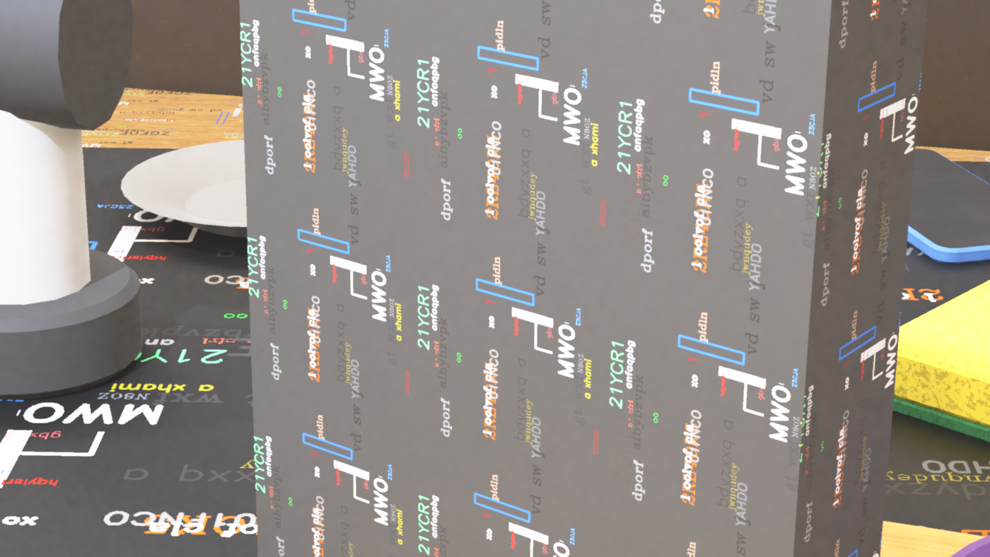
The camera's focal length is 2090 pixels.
closer to camera (point <225, 203> vs point <882, 355>):
point <882, 355>
camera depth of point <955, 187> (cm):
109.2
Euclidean distance point <122, 22> to point <957, 153> (cm):
331.1
foreground pick, point <122, 22> vs point <346, 251>:
point <346, 251>
sensor-to-point <179, 44> distance (cm):
430.2
depth reading for point <957, 153> (cm):
399.5
